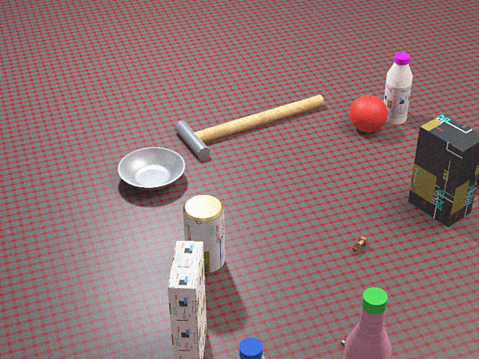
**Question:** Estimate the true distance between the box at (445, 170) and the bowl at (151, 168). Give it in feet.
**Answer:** 2

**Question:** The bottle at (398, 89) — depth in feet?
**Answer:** 5

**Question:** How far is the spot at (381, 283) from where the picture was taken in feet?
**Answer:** 4

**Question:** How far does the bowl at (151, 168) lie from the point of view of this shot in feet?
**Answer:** 5

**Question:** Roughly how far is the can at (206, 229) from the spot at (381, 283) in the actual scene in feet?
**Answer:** 1

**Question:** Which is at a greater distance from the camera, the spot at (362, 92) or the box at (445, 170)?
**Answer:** spot at (362, 92)

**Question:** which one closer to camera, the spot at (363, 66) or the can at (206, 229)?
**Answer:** can at (206, 229)

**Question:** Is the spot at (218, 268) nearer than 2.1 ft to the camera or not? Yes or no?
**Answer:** no

